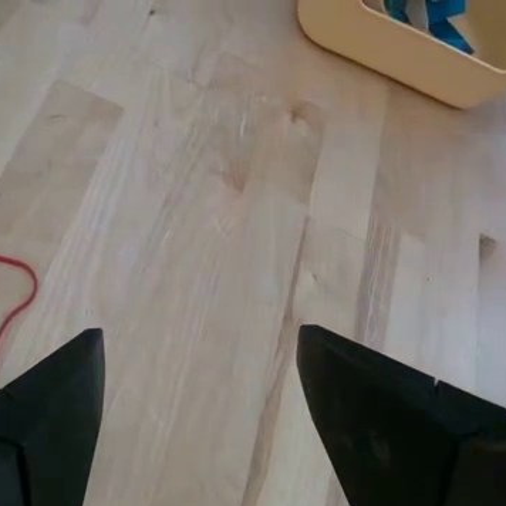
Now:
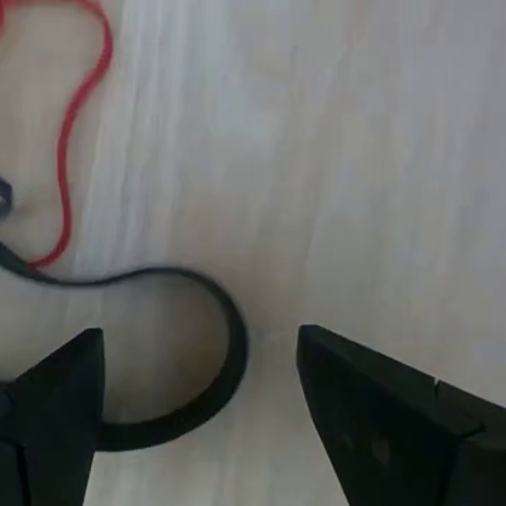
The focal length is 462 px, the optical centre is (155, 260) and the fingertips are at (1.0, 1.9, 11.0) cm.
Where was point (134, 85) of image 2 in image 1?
[42, 311]
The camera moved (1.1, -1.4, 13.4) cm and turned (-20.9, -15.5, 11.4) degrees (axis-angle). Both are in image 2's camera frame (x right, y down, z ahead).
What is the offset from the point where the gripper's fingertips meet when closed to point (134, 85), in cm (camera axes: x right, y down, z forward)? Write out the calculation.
Same point in image 1: (42, 311)
Lens distortion: small
With the camera's turn undone = (42, 311) rotated by (20.9, 15.5, -11.4) degrees = (164, 150)
Shift in y = 150 − 85 = 65 px
Pixels from centre = 150 − 260 = -110 px
Depth = (focal length × move down − pixels from centre × move ahead) / shift = (462 × (-1.4) − (-110) × 13.4) / 65 = (-646.8 − (-1474)) / 65 = 827.2 / 65 = 12.7 cm
Right of the camera = (x − centre x) × depth / focal length = (134 − 155) × 12.7 / 462 = -0.6 cm
Down from the camera = (y − centre y) × depth / focal length = (85 − 260) × 12.7 / 462 = -4.8 cm
From the fingertips = (right, down, depth) − fingertips = (-0.6, -4.8, 12.7) − (1.0, 1.9, 11.0) = (-1.6, -6.7, 1.7) cm
Between the fingers? no
